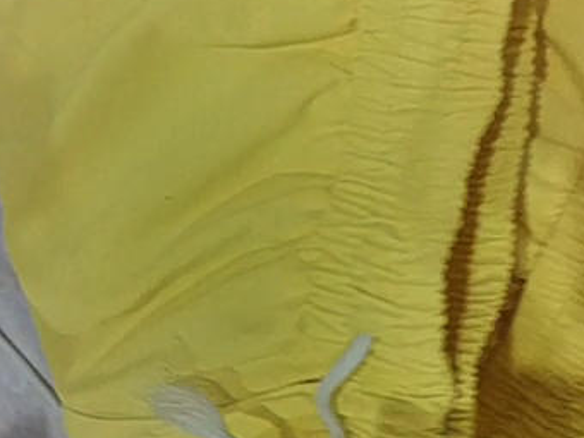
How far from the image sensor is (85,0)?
0.204 metres

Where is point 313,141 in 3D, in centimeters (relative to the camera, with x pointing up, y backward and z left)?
(2.5, -18.6, -0.7)

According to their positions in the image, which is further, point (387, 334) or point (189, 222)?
point (189, 222)

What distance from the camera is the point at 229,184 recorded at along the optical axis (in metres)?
0.201

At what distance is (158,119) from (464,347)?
0.417 feet

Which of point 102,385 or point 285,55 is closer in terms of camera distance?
point 285,55

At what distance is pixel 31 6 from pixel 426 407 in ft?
0.699

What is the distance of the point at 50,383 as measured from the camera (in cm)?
31.3

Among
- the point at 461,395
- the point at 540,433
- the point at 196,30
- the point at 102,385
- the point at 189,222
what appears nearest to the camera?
the point at 461,395

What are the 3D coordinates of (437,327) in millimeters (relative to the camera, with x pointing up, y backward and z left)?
(-27, -145, -37)

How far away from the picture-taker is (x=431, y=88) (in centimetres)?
15.5

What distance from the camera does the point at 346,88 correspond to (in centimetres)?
17.6

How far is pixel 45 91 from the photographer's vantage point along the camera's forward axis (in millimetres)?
216

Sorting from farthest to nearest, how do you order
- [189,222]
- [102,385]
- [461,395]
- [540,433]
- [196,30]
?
1. [102,385]
2. [189,222]
3. [196,30]
4. [540,433]
5. [461,395]

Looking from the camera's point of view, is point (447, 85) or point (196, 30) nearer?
point (447, 85)

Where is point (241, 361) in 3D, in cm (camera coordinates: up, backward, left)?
(-4.9, -19.9, 1.8)

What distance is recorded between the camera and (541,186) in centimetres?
16.9

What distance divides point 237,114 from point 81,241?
8.2 centimetres

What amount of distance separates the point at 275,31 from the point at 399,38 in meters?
0.042

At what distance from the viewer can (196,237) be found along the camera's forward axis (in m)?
0.205

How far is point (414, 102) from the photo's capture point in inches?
6.23

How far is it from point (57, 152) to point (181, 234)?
0.201 feet

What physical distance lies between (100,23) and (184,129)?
2.08 inches
